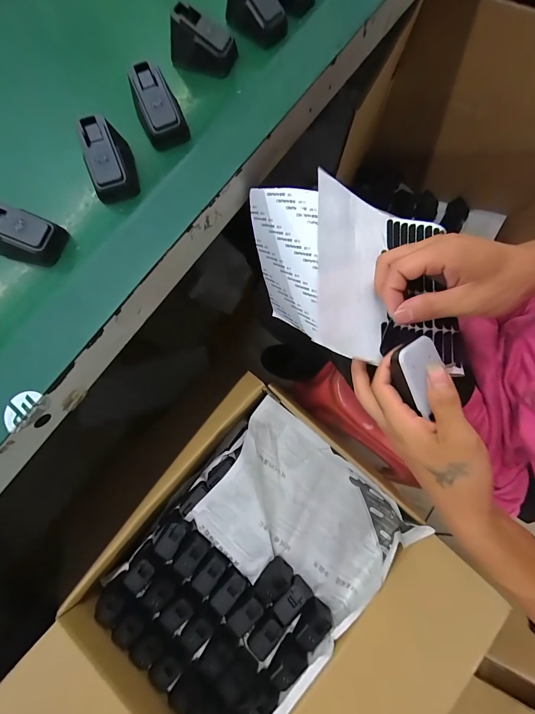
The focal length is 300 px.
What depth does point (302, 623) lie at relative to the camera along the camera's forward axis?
19.90 inches

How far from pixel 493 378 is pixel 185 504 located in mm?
538

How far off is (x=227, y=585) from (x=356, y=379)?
45.6 cm

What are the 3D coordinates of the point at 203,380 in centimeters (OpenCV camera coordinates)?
(-21.5, 7.9, 102.7)

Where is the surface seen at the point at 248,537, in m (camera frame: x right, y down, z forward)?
(-0.034, 0.321, 0.539)

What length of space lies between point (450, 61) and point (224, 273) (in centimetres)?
79.2

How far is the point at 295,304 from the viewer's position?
369 mm

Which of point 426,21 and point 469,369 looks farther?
point 426,21

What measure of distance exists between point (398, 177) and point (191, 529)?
1.14 m

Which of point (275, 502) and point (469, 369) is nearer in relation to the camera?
point (469, 369)

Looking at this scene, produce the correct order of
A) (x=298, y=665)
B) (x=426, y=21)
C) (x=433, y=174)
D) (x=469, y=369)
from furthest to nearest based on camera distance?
(x=433, y=174), (x=426, y=21), (x=298, y=665), (x=469, y=369)

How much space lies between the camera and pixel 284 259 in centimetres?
34.7

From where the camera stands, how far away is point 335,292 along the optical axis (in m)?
0.28

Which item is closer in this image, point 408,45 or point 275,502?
point 275,502

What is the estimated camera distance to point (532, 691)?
0.55 metres

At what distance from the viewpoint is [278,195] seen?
0.32m

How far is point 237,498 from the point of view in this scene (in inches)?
20.67

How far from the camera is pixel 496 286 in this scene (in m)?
0.24

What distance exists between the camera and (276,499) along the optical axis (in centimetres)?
56.5

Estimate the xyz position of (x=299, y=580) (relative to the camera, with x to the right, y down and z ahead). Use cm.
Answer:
(5.7, 39.5, 53.7)

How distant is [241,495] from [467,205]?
1.01 metres

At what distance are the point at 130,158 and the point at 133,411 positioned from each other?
816 millimetres

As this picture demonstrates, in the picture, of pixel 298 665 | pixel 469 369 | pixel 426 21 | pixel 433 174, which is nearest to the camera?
pixel 469 369
